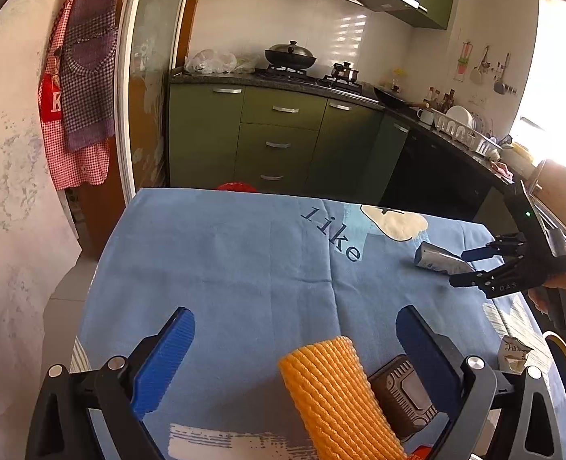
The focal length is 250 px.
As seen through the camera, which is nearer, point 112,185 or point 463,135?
point 112,185

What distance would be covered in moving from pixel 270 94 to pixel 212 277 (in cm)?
123.6

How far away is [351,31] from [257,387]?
2.109 m

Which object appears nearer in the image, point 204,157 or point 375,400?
point 375,400

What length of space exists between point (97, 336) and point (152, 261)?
9.2 cm

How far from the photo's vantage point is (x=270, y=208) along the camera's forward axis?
301 millimetres

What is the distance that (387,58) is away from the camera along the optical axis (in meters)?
1.561

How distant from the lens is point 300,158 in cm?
147.3

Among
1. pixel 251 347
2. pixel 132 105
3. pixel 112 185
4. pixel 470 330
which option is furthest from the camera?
pixel 112 185

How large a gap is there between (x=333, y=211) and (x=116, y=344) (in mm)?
278

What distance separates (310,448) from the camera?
0.401ft

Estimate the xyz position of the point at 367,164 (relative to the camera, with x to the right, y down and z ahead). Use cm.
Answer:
(56.6, -44.7, 157.5)

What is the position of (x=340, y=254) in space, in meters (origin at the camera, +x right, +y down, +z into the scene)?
(0.066, 0.027, 0.278)

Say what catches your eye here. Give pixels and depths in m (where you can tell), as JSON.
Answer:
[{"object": "wrapper", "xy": [436, 261], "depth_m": 0.283}, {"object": "orange foam net sleeve", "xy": [339, 413]}, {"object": "brown plastic tray", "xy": [404, 396], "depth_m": 0.134}, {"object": "small crumpled carton", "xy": [513, 352]}]

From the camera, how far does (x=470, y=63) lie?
1.063 meters

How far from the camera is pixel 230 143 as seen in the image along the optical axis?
131.7 cm

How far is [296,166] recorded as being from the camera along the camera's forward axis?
1.501 m

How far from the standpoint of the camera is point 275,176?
1.513 m
